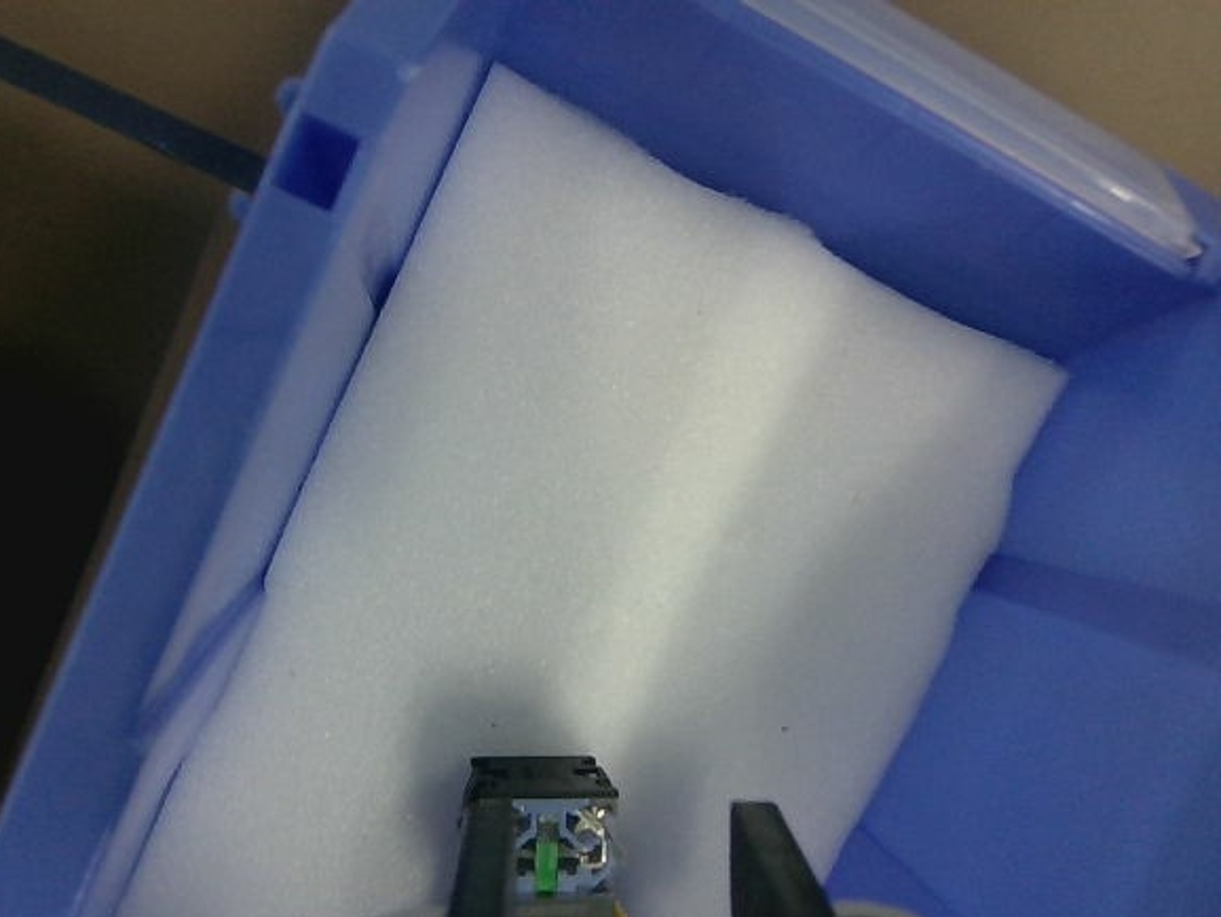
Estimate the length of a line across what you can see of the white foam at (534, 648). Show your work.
Real span ≈ 17.0 cm
Endpoints: (286, 536), (865, 799)
Apparent span = √((865 - 286)² + (799 - 536)²) = 636 px
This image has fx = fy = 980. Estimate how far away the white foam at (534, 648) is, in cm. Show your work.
Depth = focal length × real span / apparent span = 980 × 17.0 / 636 = 26.2 cm
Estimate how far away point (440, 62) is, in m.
0.158
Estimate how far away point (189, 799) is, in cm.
24.1
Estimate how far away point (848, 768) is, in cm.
26.7
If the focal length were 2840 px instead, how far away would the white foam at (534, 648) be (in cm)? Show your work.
Depth = focal length × real span / apparent span = 2840 × 17.0 / 636 = 75.9 cm
